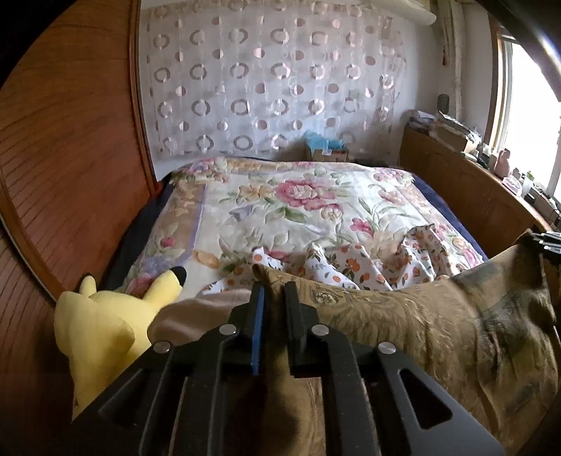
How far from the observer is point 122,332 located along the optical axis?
8.71 inches

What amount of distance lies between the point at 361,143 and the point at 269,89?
0.943m

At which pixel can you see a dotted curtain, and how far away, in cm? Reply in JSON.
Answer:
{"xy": [274, 84], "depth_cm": 139.9}

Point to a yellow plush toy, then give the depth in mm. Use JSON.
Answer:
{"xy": [102, 326], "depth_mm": 203}

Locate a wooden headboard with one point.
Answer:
(63, 158)

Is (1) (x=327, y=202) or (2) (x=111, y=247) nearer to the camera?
(2) (x=111, y=247)

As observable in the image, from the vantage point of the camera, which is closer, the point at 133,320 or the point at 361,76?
the point at 133,320

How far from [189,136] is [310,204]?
133.5 cm

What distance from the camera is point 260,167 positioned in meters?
1.079

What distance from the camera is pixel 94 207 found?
48.7cm

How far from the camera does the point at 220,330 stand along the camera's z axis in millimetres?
78

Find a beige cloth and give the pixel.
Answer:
[207, 309]

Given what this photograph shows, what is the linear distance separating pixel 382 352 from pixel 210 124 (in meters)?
1.850

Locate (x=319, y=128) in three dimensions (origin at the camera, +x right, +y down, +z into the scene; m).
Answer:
(0.378, -0.924, 1.667)

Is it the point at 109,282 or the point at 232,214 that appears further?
the point at 232,214

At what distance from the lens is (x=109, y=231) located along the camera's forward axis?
565 millimetres

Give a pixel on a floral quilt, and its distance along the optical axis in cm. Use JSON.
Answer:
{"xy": [298, 203], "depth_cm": 83.0}

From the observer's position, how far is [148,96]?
1.296 metres

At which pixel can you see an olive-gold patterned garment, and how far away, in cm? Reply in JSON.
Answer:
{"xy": [438, 323], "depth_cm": 14.6}

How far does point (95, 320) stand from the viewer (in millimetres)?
204

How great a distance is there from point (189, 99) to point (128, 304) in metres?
1.682

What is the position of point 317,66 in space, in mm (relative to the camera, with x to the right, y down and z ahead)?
(334, -1357, 1314)

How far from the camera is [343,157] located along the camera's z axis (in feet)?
5.177
